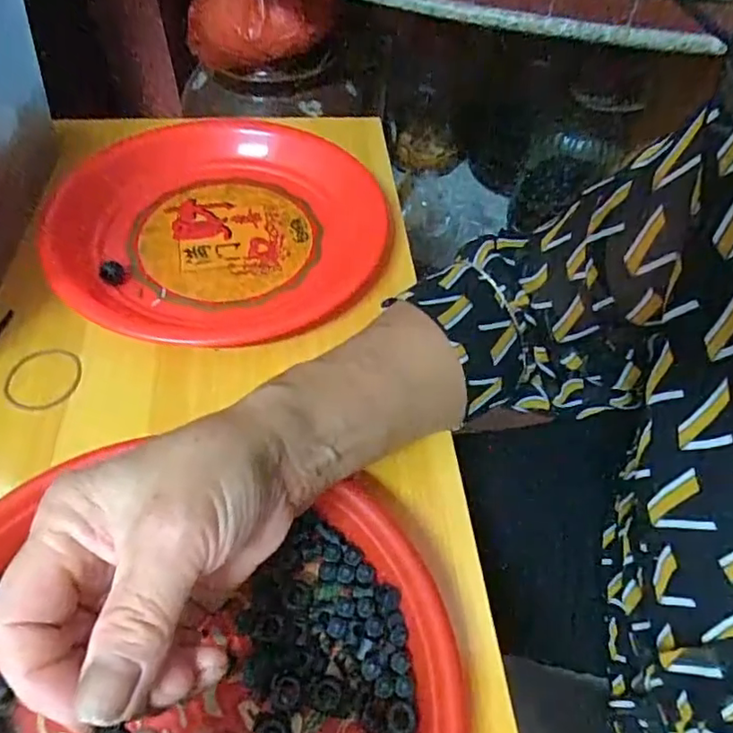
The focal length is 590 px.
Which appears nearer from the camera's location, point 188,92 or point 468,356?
point 468,356

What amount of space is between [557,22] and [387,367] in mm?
502

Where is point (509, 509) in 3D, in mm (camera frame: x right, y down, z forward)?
(97, 97, 400)

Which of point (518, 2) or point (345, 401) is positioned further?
point (518, 2)

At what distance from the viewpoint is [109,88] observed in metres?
1.029

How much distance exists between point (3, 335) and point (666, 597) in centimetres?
38.7

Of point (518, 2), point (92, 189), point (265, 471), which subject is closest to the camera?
point (265, 471)

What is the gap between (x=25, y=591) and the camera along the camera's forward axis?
18.2 cm

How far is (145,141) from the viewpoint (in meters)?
0.455

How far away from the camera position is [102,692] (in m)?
0.165

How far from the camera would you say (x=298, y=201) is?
18.07 inches

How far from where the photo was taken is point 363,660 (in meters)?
0.258

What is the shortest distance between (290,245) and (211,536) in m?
0.277

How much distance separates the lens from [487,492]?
0.397 m

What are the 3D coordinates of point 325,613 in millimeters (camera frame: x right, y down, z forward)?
(-19, 112, 268)

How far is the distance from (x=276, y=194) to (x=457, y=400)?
24.4 centimetres

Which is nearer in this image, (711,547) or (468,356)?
(711,547)

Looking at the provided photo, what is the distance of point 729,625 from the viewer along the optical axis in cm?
21.5

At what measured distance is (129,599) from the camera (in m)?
0.176

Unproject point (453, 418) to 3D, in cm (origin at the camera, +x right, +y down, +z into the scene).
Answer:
(4.7, 2.8, 31.7)

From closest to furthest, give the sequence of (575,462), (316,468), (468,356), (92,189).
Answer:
(316,468) < (468,356) < (575,462) < (92,189)

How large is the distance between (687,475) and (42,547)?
22.9 centimetres
